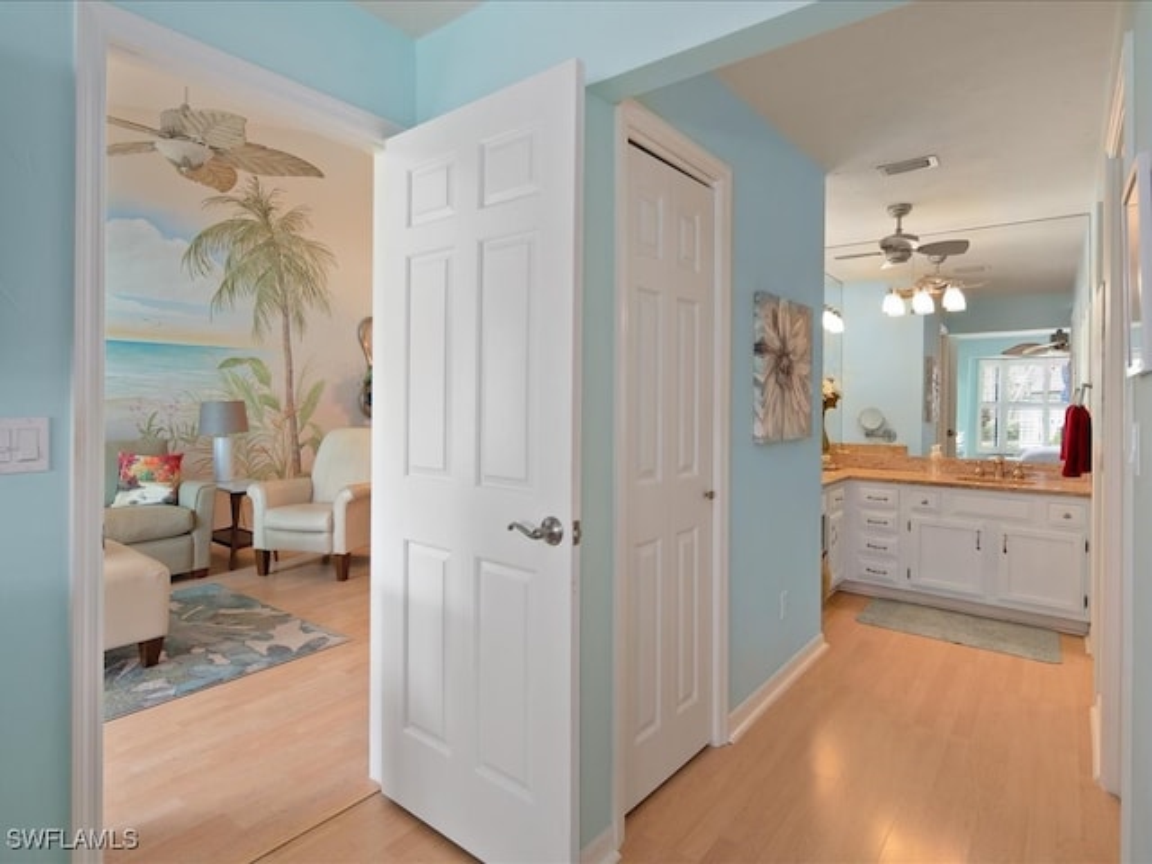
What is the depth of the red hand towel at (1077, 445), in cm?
329.5
